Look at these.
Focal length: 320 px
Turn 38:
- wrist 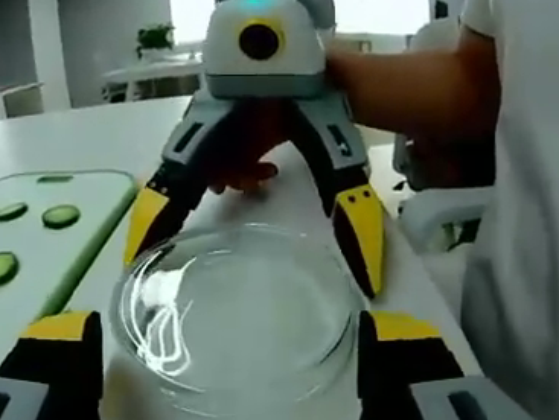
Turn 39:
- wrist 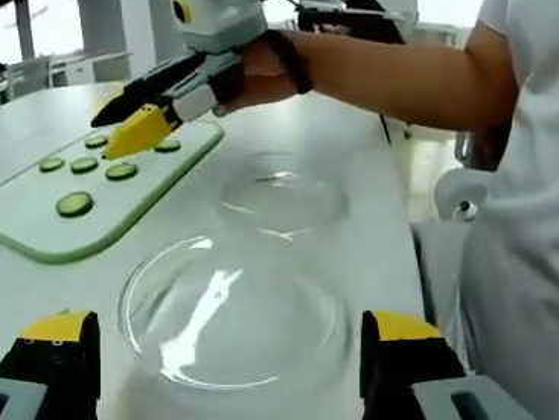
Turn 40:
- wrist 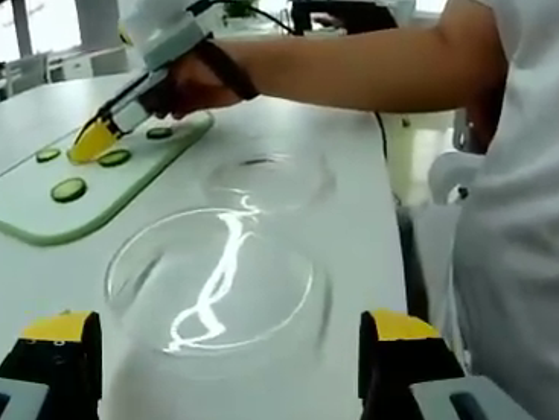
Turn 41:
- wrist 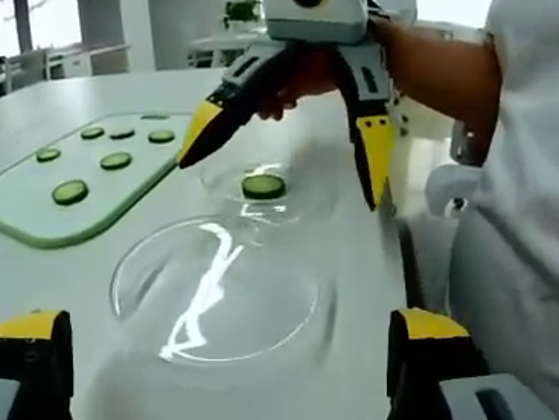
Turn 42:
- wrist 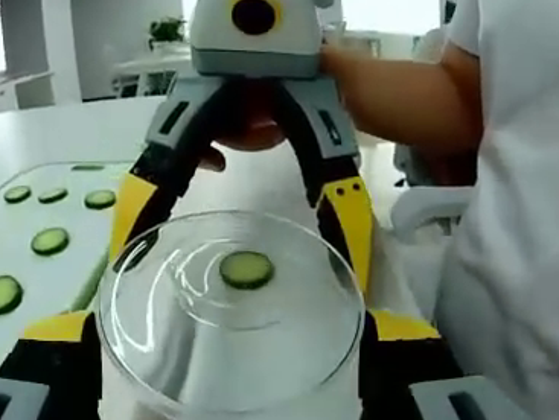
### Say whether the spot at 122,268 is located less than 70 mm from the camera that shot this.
no

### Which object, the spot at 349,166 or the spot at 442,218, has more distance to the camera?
the spot at 442,218

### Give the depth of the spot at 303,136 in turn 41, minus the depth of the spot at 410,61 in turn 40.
82 mm

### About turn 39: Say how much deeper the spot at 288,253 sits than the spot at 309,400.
81 mm

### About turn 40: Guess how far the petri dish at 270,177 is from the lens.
255 mm

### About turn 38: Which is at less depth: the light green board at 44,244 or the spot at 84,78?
the light green board at 44,244

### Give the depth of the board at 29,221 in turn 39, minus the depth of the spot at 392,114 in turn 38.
-70 mm

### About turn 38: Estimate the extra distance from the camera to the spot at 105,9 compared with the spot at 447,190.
3059 mm

